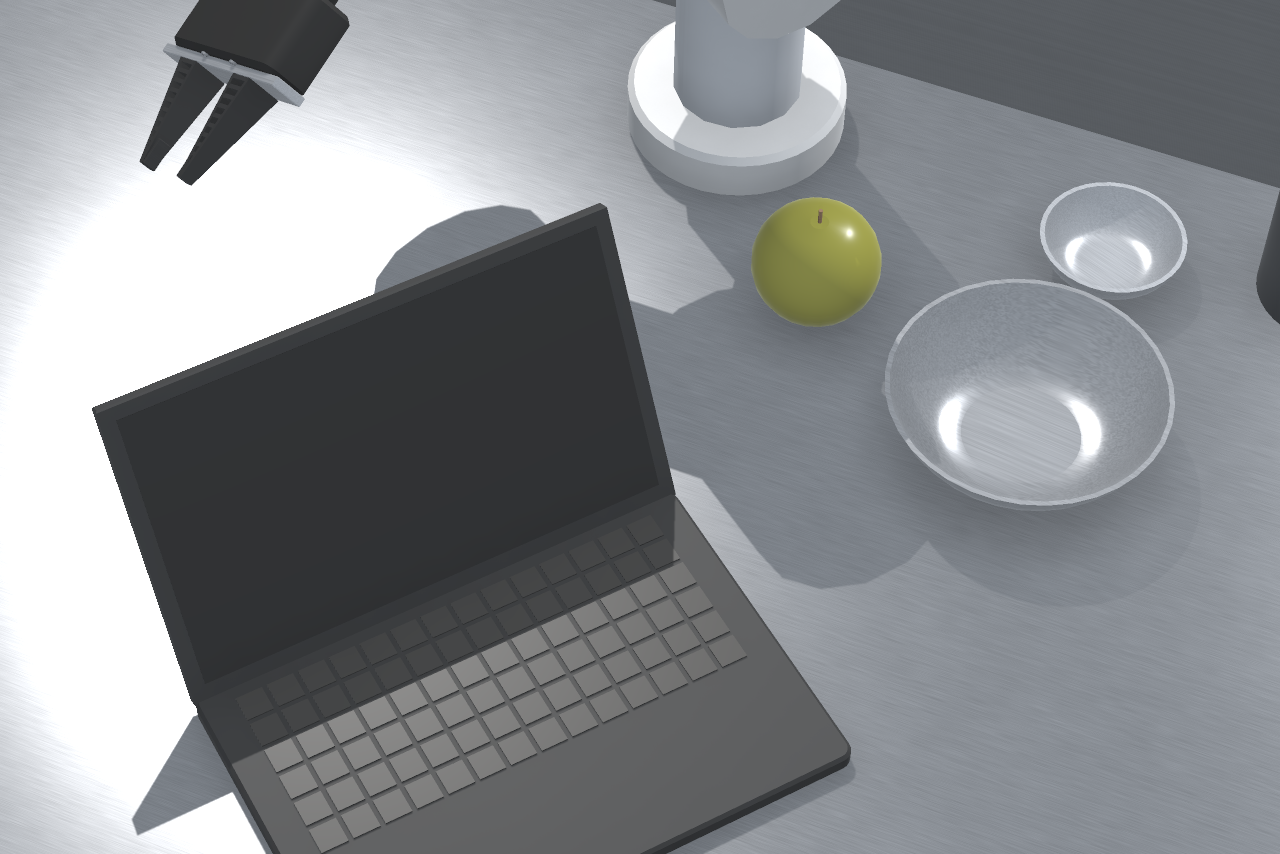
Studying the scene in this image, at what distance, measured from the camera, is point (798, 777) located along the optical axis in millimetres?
1625

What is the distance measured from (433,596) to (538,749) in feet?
0.385

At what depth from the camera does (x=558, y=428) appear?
1.691 m

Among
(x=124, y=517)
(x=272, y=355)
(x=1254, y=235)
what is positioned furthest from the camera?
(x=1254, y=235)

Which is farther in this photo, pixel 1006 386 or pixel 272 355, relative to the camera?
pixel 1006 386

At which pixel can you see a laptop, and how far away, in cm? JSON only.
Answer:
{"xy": [458, 575], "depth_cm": 169.6}

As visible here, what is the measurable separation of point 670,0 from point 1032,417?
2.693 feet

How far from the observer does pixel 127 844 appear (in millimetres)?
1608

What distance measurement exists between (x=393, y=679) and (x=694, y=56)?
455mm

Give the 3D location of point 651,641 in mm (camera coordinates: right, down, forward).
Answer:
(6, 121, 1677)

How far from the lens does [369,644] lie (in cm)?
167.3

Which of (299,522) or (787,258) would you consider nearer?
(299,522)

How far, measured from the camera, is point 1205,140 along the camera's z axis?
238.0 centimetres

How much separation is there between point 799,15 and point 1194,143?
2.232 feet

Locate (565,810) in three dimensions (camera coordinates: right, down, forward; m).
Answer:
(-0.040, 0.207, 1.610)

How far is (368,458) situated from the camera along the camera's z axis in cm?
164.4

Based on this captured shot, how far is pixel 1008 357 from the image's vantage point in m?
1.810

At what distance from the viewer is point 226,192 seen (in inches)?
74.74
